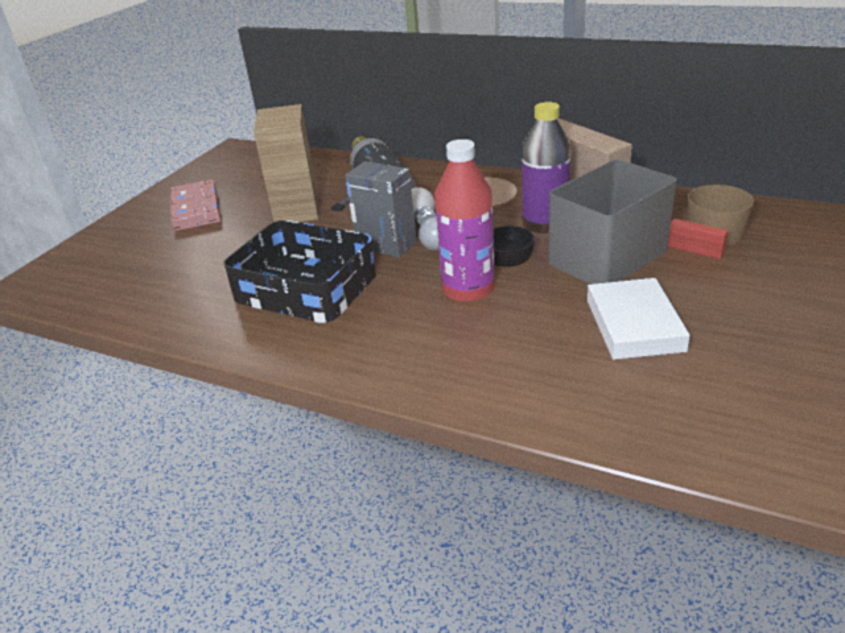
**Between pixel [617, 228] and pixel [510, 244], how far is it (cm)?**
17 cm

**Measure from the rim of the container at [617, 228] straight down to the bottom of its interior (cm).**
10 cm

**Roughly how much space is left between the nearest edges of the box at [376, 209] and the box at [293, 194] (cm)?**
10 cm

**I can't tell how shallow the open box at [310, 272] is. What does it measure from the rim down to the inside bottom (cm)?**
5 cm

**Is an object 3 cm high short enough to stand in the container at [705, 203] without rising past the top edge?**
yes

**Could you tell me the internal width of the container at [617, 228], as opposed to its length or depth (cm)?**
9 cm

